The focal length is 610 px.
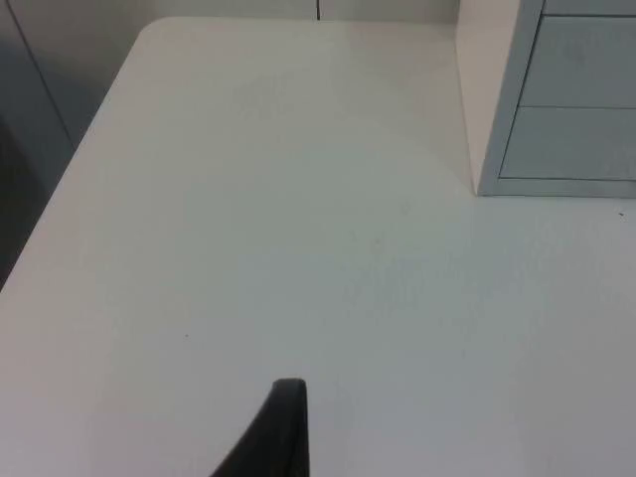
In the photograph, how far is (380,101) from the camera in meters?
0.64

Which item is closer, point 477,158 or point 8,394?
point 8,394

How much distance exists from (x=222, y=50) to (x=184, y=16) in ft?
0.30

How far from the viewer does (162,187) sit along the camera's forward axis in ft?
1.85

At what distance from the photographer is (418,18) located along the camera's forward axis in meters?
0.73

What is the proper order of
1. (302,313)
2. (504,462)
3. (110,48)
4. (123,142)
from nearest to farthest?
1. (504,462)
2. (302,313)
3. (123,142)
4. (110,48)

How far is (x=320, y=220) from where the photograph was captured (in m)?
0.53

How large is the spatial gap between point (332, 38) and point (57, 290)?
16.92 inches

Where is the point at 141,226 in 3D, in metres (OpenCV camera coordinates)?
(-0.157, -0.020, 0.531)

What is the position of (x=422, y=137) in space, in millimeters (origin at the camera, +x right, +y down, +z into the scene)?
(100, -111, 604)

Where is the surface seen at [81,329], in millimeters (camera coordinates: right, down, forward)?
(-181, 60, 464)

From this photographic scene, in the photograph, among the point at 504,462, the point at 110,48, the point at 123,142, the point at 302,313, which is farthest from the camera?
the point at 110,48

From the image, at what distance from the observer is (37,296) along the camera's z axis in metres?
0.48

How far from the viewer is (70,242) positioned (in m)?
0.52

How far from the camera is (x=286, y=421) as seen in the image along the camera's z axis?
97 millimetres

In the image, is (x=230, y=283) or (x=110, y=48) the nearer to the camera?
(x=230, y=283)

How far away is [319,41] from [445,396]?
0.47 meters

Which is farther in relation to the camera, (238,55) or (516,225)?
(238,55)

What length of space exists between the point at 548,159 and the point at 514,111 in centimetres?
5.9

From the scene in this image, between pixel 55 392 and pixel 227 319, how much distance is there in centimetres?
12.8

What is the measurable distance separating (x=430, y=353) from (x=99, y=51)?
62.3cm

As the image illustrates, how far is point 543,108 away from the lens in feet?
1.54

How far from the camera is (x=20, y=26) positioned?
792 mm
